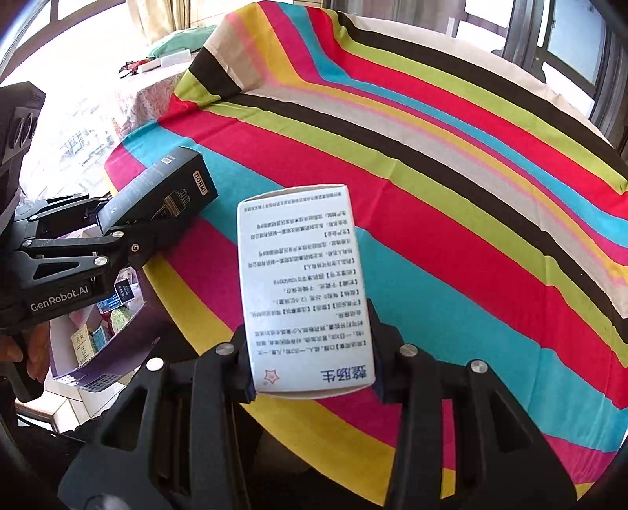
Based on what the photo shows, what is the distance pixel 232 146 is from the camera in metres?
0.225

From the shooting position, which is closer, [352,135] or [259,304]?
[259,304]

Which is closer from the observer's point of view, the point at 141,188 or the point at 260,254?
the point at 260,254

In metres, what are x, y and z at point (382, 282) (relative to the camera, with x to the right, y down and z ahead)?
(0.039, 0.022, 0.142)

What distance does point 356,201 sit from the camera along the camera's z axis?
184 mm

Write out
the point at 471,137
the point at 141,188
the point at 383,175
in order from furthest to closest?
the point at 471,137 > the point at 383,175 > the point at 141,188

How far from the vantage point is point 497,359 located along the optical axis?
0.110 m

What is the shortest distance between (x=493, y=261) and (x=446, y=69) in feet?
1.391

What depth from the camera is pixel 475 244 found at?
6.56 inches

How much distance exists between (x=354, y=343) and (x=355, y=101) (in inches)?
14.69

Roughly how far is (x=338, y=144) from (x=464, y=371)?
0.228 metres

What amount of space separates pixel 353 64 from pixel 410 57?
12.9 centimetres

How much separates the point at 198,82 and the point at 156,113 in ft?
0.276

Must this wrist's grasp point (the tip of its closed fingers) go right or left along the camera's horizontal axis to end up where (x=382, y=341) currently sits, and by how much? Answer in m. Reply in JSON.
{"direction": "right", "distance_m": 0.022}

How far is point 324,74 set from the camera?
0.404 m

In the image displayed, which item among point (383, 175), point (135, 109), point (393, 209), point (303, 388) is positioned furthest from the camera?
point (135, 109)

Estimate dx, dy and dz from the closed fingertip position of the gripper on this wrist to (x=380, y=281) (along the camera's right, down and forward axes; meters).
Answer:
(0.037, -0.014, 0.013)

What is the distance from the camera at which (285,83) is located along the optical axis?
37.3 cm

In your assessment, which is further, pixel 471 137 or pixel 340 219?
pixel 471 137

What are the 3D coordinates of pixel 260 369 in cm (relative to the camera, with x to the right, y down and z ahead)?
(-1.8, 3.9, 6.8)

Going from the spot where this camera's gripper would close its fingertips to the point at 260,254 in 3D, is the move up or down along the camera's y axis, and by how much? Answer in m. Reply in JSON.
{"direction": "up", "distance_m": 0.034}

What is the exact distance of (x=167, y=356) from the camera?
0.768ft

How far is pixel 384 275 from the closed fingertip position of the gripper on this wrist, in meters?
0.046

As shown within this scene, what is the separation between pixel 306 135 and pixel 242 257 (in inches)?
8.15

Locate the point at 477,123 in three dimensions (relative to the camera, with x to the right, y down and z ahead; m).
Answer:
(0.310, -0.237, 0.354)

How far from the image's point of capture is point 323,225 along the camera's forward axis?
0.255 ft

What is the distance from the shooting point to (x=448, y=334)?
0.122m
